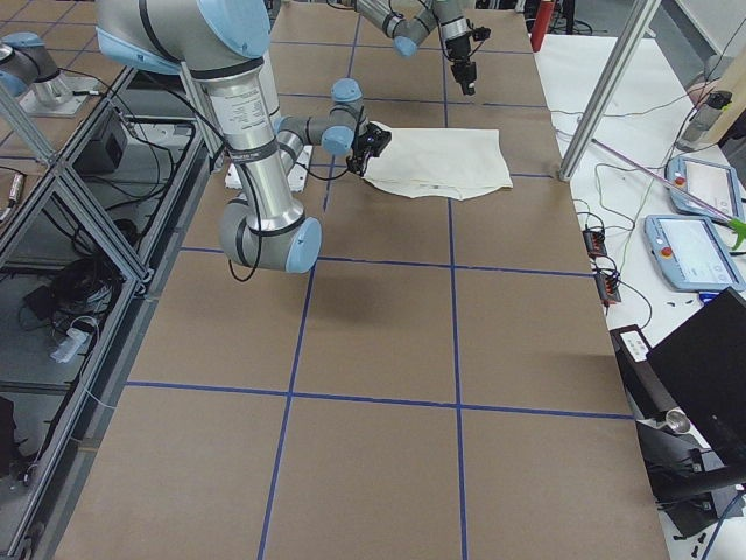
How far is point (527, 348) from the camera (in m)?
1.093
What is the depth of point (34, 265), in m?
2.112
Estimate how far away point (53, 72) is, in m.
1.653
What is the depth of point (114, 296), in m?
2.010
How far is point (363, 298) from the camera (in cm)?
117.8
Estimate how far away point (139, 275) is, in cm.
212.0
